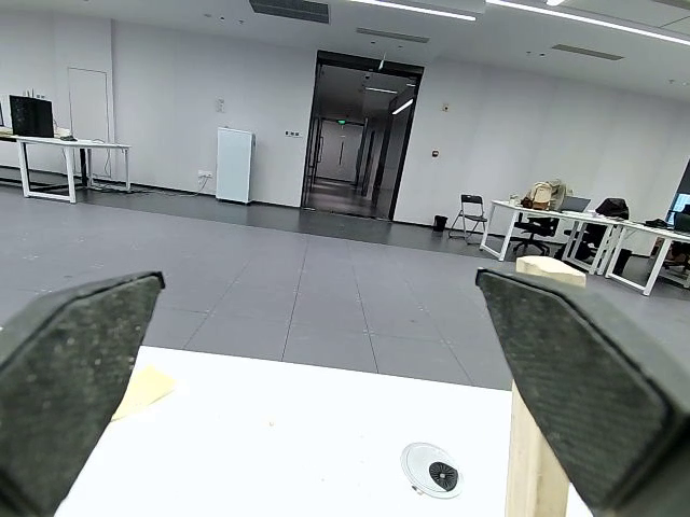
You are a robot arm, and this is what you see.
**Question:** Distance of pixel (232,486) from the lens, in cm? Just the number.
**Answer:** 28.1

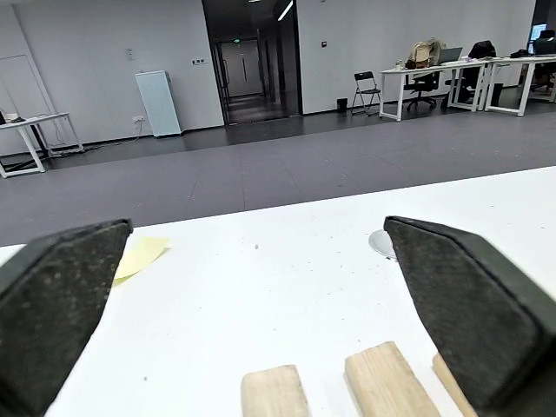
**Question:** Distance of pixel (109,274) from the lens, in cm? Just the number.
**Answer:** 8.3

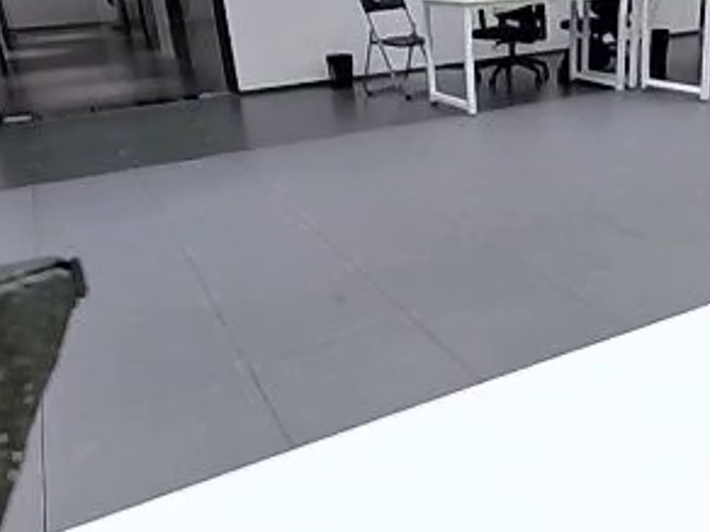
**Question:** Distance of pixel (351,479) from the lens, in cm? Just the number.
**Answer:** 43.7

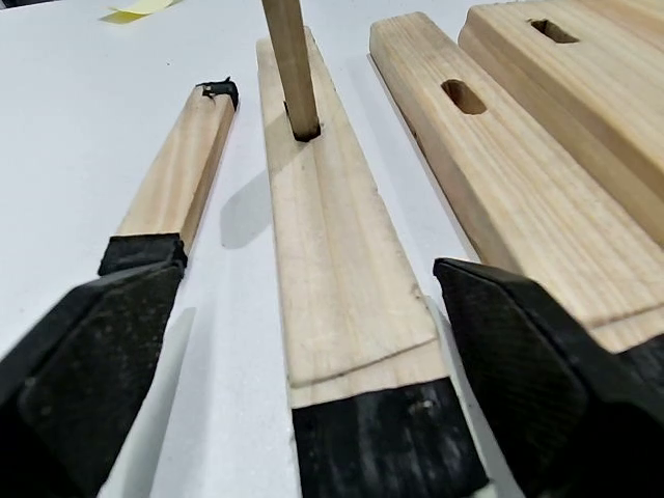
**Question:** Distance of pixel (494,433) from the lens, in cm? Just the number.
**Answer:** 7.1

